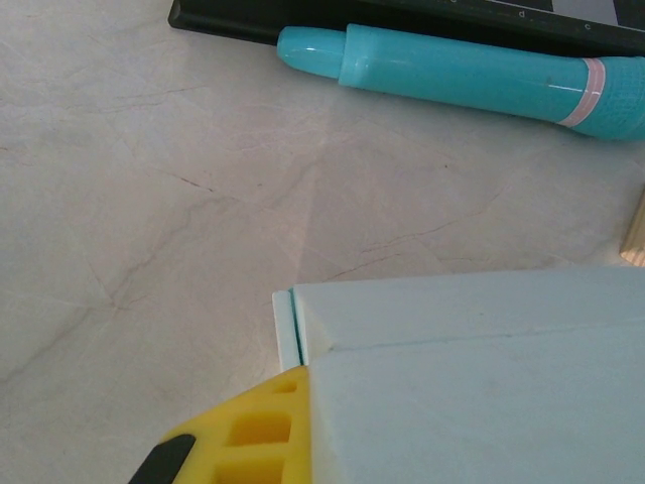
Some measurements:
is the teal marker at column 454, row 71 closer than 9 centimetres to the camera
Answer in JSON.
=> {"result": false}
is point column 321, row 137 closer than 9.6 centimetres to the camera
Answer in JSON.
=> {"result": false}
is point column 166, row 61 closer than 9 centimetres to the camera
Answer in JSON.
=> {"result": false}
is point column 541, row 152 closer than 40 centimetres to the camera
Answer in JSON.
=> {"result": true}
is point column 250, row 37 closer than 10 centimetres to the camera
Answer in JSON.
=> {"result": false}
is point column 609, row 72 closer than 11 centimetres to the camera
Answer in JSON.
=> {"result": false}
